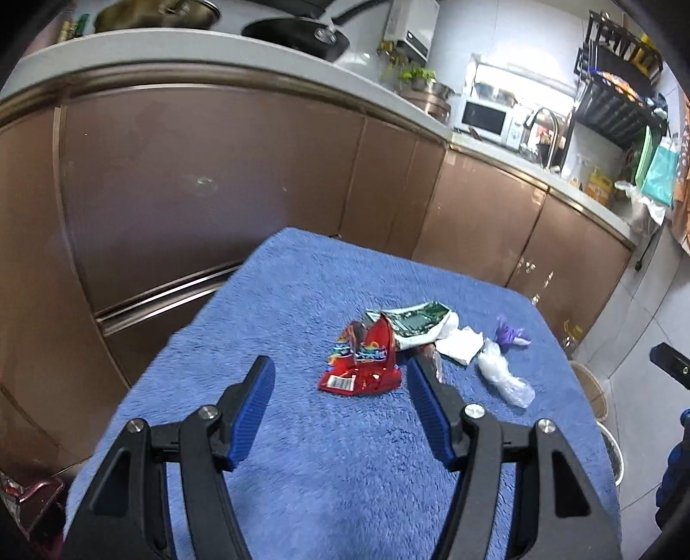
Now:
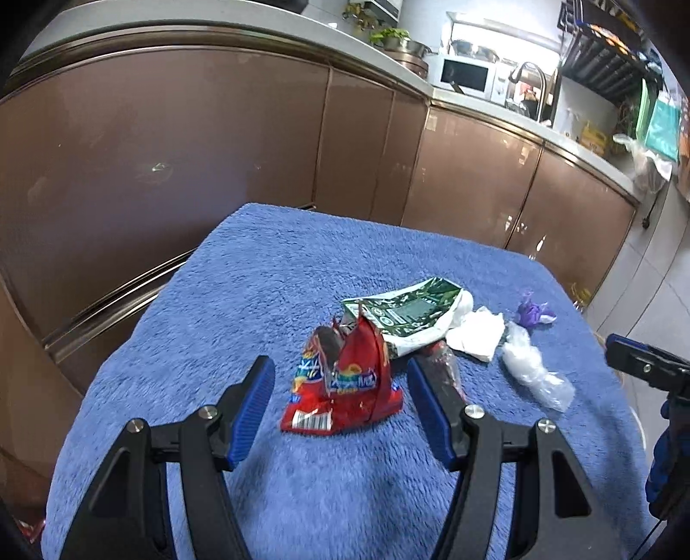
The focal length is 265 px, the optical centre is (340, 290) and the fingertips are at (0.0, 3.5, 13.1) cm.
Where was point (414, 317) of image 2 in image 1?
[413, 327]
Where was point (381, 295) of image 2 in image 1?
[391, 310]
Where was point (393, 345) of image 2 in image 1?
[398, 341]
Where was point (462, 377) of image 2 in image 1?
[445, 372]
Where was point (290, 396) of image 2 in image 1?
[326, 367]
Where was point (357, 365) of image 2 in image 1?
[377, 343]
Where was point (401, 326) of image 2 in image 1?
[404, 331]
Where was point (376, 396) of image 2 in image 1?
[384, 369]
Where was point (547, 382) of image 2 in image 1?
[510, 383]
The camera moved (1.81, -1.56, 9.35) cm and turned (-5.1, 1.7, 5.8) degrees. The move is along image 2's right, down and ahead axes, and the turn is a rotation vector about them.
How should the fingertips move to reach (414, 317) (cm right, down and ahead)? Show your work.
In image 1: (413, 327)
Lens distortion: small
Without the rotation = (413, 327) rotated by (5.1, -1.7, -5.8) degrees = (406, 296)
Disparity in y = 296 - 317 = -21 px
Pixels from centre = 296 - 290 = 6 px
Depth = (focal length * move down - pixels from centre * move ahead) / disparity = (265 * (-1.56) - 6 * 9.35) / (-21) = (-413.4 - 56.1) / (-21) = -469.5 / (-21) = 22.4 cm
Right of the camera: about 6.4 cm
Down from the camera: about 2.3 cm
Offset = (right, down, depth) - fingertips = (6.4, 2.3, 22.4) - (0.0, 3.5, 13.1) = (6.4, -1.2, 9.3) cm
Would the fingertips close on that exact spot? no
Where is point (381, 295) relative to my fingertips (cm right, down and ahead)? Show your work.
In image 1: (391, 310)
Lens distortion: small
Without the rotation = (391, 310) rotated by (5.1, -1.7, -5.8) degrees = (383, 282)
Disparity in y = 282 - 295 = -13 px
Pixels from centre = 282 - 290 = -8 px
Depth = (focal length * move down - pixels from centre * move ahead) / disparity = (265 * (-1.56) - (-8) * 9.35) / (-13) = (-413.4 - (-74.8)) / (-13) = -338.6 / (-13) = 26.0 cm
Right of the camera = (x - centre x) * depth / focal length = (381 - 340) * 26.0 / 265 = 4.0 cm
Down from the camera = (y - centre y) * depth / focal length = (295 - 290) * 26.0 / 265 = 0.5 cm
Offset = (right, down, depth) - fingertips = (4.0, 0.5, 26.0) - (0.0, 3.5, 13.1) = (4.0, -3.0, 12.9) cm
Would the fingertips close on that exact spot? no
